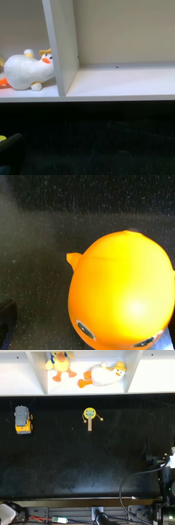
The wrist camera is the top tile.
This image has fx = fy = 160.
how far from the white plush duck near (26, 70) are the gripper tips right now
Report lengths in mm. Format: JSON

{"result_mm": 282}

